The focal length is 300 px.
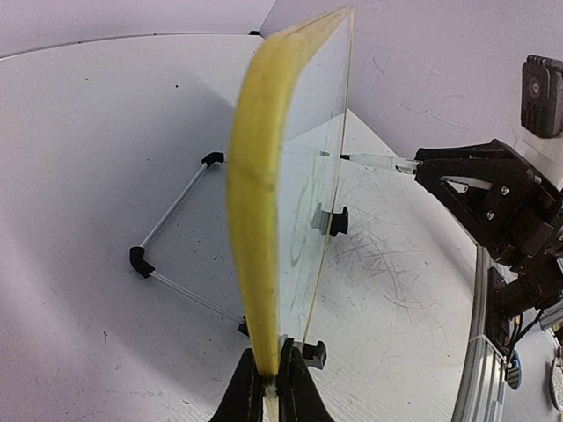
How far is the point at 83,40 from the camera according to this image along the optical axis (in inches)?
14.17

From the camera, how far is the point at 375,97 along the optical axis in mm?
603

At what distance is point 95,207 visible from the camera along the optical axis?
0.218m

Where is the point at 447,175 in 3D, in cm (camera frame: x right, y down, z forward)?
(11.8, -2.1, 18.0)

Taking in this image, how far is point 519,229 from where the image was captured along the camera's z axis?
160 mm

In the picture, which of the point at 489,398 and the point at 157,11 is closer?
the point at 489,398

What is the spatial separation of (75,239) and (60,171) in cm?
7.1

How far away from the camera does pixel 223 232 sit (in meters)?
0.271

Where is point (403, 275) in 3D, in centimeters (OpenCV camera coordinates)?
(17.1, 9.3, 36.4)

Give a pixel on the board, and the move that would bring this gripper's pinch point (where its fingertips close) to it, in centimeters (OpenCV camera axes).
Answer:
(264, 176), offset (-0.2, -5.6, -5.5)

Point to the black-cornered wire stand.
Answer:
(171, 211)

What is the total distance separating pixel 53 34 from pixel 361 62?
23.41 inches

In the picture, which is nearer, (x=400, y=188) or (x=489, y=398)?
(x=489, y=398)

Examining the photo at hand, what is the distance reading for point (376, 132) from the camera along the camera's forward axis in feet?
2.063

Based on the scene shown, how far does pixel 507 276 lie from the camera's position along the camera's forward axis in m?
0.485

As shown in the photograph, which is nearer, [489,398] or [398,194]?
[489,398]

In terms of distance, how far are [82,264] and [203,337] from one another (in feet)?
0.347

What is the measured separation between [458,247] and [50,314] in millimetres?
620

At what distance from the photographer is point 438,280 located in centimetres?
40.1
